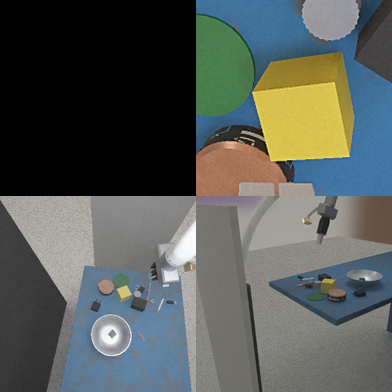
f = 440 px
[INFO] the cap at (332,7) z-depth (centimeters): 28
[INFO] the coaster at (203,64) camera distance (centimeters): 35
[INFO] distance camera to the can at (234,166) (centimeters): 35
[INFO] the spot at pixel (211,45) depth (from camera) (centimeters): 34
